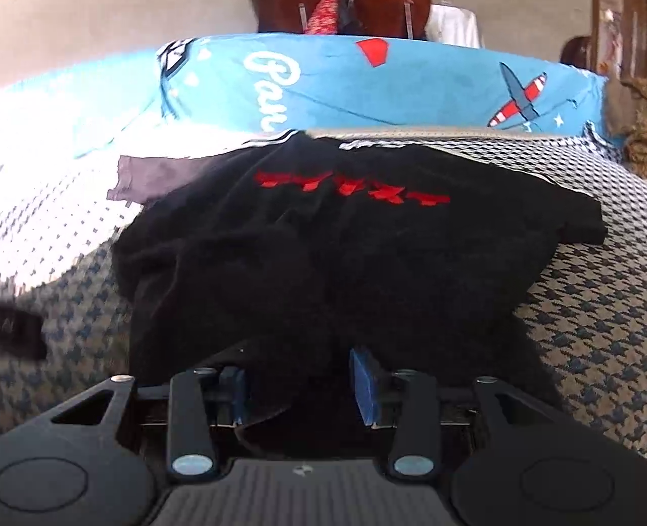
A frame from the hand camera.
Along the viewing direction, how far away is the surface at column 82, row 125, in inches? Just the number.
19.2

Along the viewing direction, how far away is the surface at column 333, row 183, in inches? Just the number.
15.5

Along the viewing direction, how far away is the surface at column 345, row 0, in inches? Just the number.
43.9

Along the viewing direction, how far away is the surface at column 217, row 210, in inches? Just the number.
13.5

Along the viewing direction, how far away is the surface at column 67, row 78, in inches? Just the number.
18.2

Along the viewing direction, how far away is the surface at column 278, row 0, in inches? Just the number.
49.4

